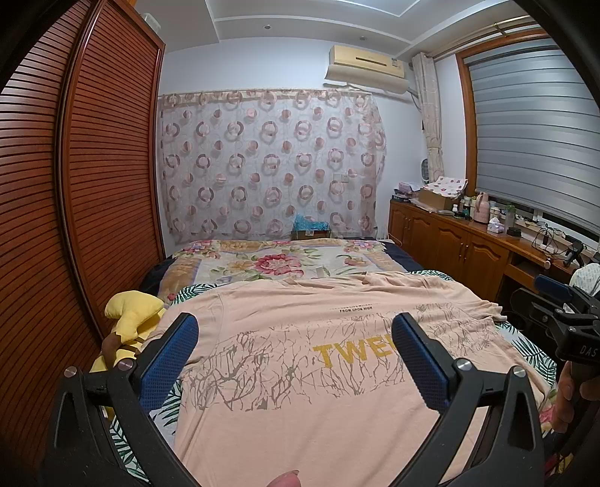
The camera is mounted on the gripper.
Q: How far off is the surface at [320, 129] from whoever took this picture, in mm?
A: 1973 mm
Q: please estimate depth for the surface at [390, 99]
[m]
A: 1.900 m
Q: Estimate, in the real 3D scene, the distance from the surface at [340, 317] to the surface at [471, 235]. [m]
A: 1.445 m
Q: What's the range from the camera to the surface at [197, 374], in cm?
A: 25.5 cm
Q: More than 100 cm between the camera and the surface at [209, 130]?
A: yes
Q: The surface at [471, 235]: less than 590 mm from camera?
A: no
